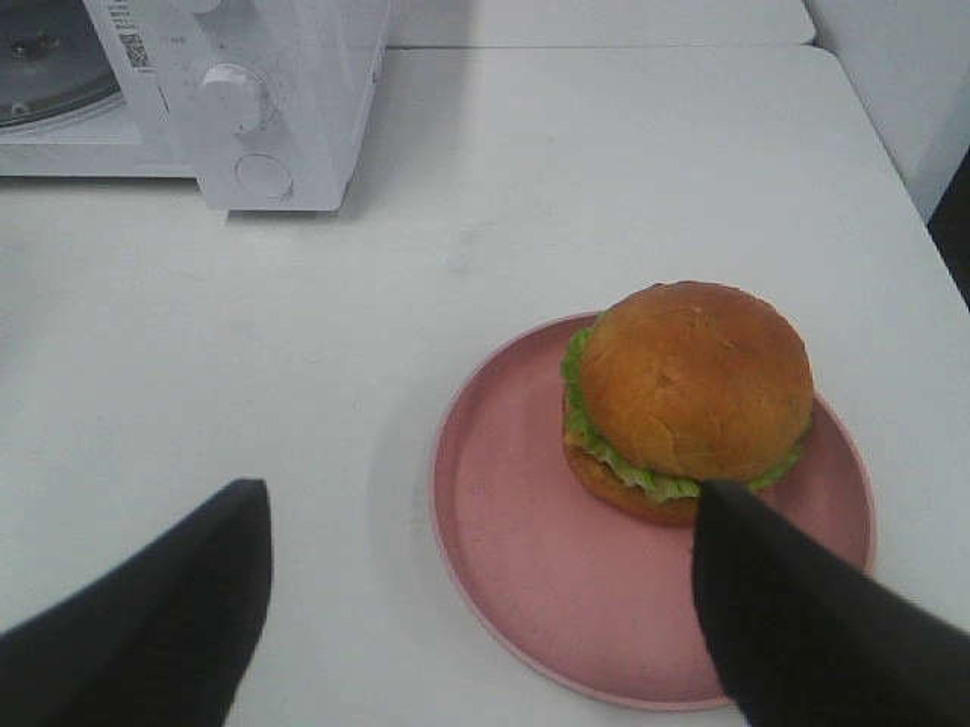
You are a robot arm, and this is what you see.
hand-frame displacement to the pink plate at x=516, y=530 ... 2.0 cm right / 15.3 cm down / 21.4 cm forward
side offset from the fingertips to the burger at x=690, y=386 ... 8.6 cm right
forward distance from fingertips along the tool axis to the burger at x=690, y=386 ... 17.5 cm
